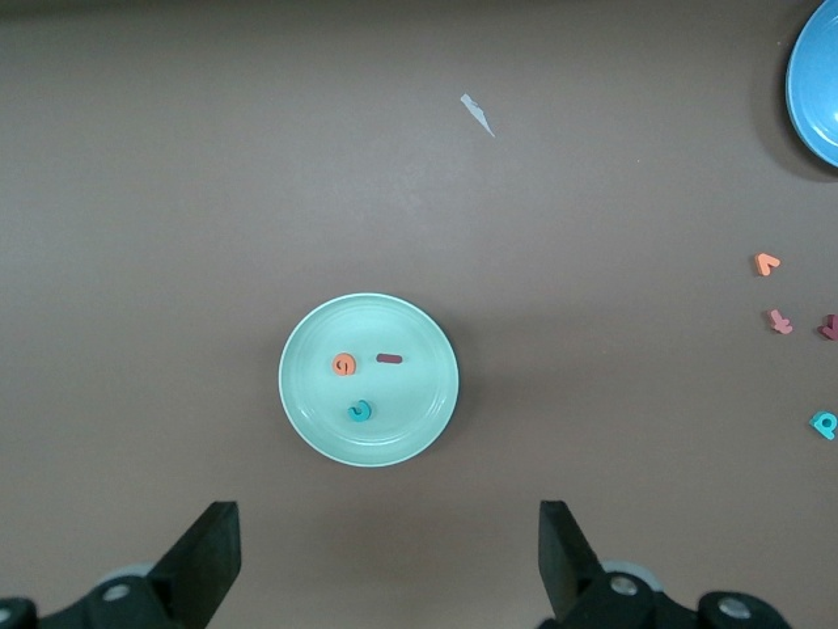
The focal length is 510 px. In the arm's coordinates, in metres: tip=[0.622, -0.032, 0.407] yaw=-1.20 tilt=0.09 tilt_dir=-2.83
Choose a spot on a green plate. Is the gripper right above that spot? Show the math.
Green plate: pixel (426, 419)
Going straight down, the gripper lands at: (415, 313)
Gap right in the image ≈ 0.009 m
Gap up in the image ≈ -0.124 m
Image right, in the arm's axes = (cos(yaw), sin(yaw)) = (cos(-1.20), sin(-1.20)) = (0.362, -0.932)
Image up, in the arm's axes = (-sin(yaw), cos(yaw)) = (0.932, 0.362)
Move = gap right × image right + gap up × image up = 0.009 × (0.362, -0.932) + (-0.124) × (0.932, 0.362) = (-0.112, -0.053) m
Target = tip + move = (0.622, -0.032) + (-0.112, -0.053) = (0.510, -0.085) m
Length of the move = √((-0.112)² + (-0.053)²) = 0.124 m
Lined up (within 0.02 m)? 0.124 ≥ 0.02, so no
